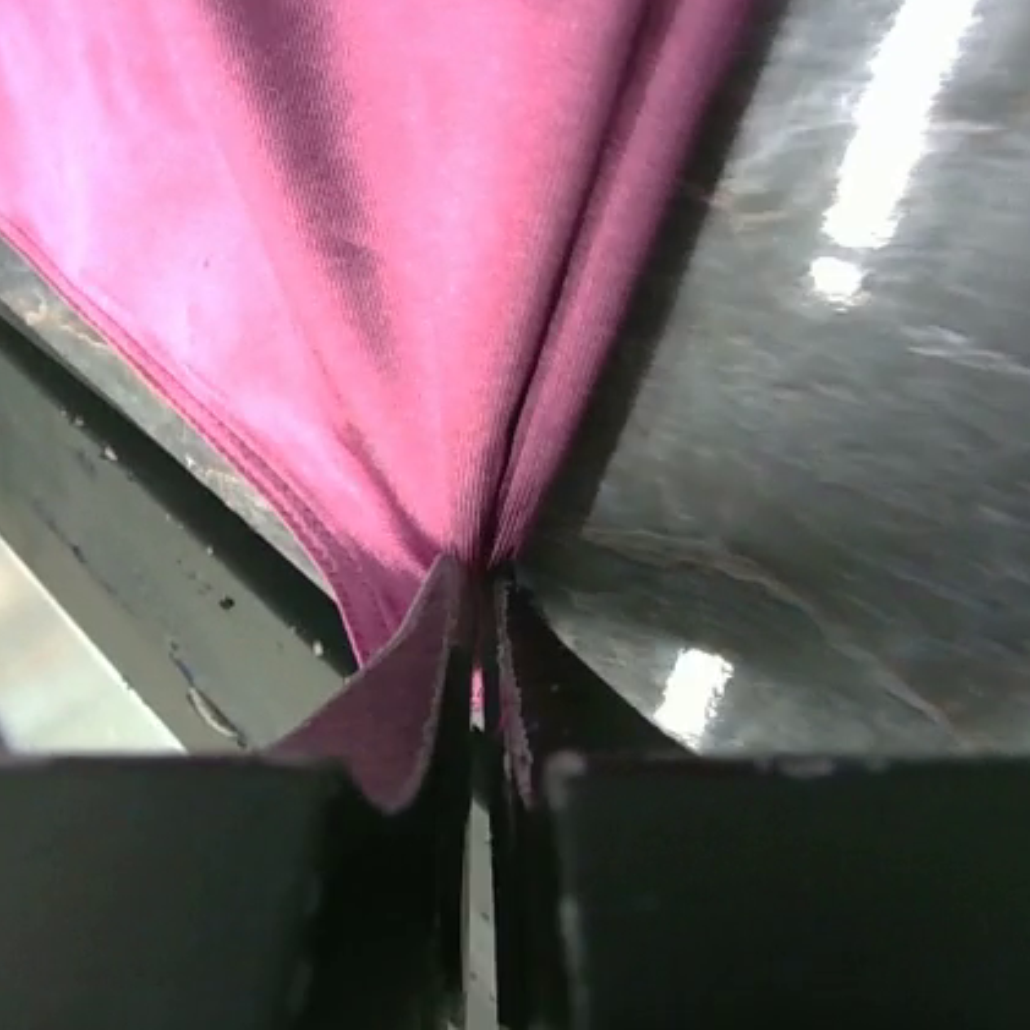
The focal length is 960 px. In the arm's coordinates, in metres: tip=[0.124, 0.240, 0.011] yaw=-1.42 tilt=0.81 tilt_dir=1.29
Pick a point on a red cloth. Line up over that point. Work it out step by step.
Red cloth: at (333, 125)
Spot straight below the gripper: (500, 566)
Offset right in the image: about -0.028 m
Offset up in the image: about 0.064 m
Image right, in the arm's axes = (cos(yaw), sin(yaw)) = (cos(-1.42), sin(-1.42)) = (0.150, -0.989)
Image up, in the arm's axes = (-sin(yaw), cos(yaw)) = (0.989, 0.150)
Move = offset right * image right + offset up * image up = -0.028 * (0.150, -0.989) + 0.064 * (0.989, 0.150) = (0.059, 0.037) m
Target = tip + move = (0.124, 0.240) + (0.059, 0.037) = (0.183, 0.277) m
Distance to move = sqrt(0.059^2 + 0.037^2) = 0.070 m
Lined up to begin with (within 0.02 m)? 0.070 >= 0.02, so no
